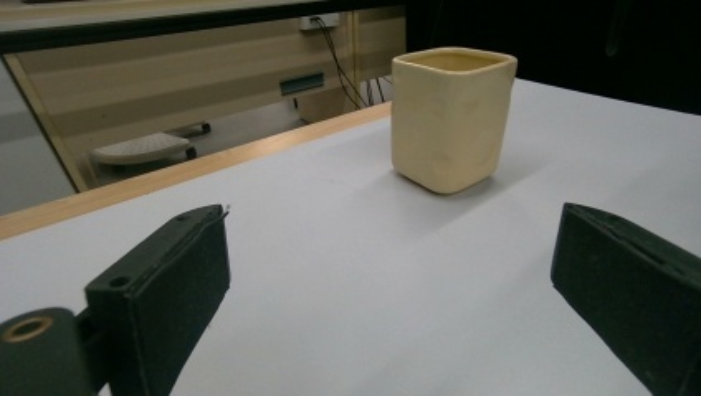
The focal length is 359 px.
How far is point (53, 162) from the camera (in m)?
1.14
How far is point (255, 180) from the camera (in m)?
0.36
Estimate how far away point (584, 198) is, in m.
0.31
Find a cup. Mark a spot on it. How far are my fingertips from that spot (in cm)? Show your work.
Where the fingertips would meet: pixel (384, 218), depth: about 11.2 cm
Cup: pixel (450, 116), depth: about 27.2 cm
Ahead = object depth - fingertip depth = 27.2 - 11.2 = 16.0 cm
Right of the fingertips: about 6.6 cm
Down from the fingertips: about -6.8 cm
Straight-line distance = sqrt(ahead^2 + right^2 + down^2) = sqrt(16.0^2 + 6.6^2 + (-6.8)^2) = 18.6 cm
